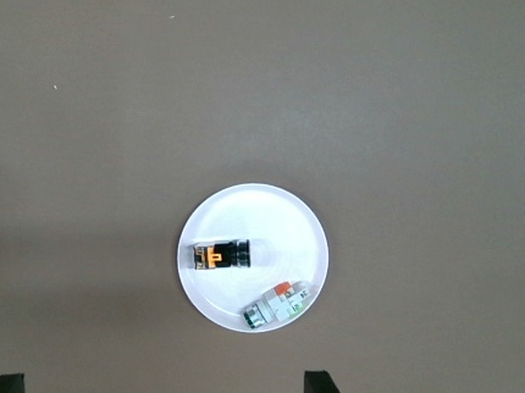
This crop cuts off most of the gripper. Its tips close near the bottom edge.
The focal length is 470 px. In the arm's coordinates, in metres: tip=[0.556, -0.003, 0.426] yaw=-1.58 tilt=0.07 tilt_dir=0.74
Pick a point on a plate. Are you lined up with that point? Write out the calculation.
Plate: pixel (261, 214)
Spot straight below the gripper: (200, 235)
Offset right in the image ≈ 0.076 m
Offset up in the image ≈ 0.025 m
Image right, in the arm's axes = (cos(yaw), sin(yaw)) = (cos(-1.58), sin(-1.58)) = (-0.009, -1.000)
Image up, in the arm's axes = (-sin(yaw), cos(yaw)) = (1.000, -0.009)
Move = offset right × image right + offset up × image up = 0.076 × (-0.009, -1.000) + 0.025 × (1.000, -0.009) = (0.024, -0.076) m
Target = tip + move = (0.556, -0.003) + (0.024, -0.076) = (0.580, -0.079) m
Distance to move = √(0.024² + (-0.076)²) = 0.080 m
Lined up (within 0.02 m)? 0.080 ≥ 0.02, so no
